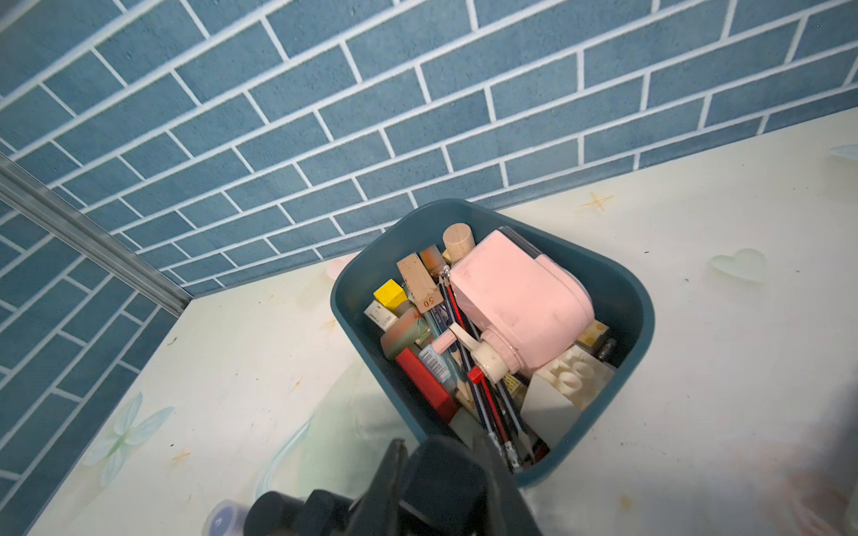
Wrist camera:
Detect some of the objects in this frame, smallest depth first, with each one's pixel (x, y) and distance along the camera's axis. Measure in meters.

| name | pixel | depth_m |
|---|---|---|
| white toy block | [558, 392] | 0.176 |
| pink plastic bottle | [528, 310] | 0.194 |
| dark teal plastic bin | [620, 301] | 0.203 |
| red block | [446, 408] | 0.225 |
| wooden block | [425, 292] | 0.283 |
| white eraser | [381, 316] | 0.300 |
| beige wooden cylinder | [458, 240] | 0.301 |
| yellow block | [390, 295] | 0.317 |
| wooden block | [432, 259] | 0.327 |

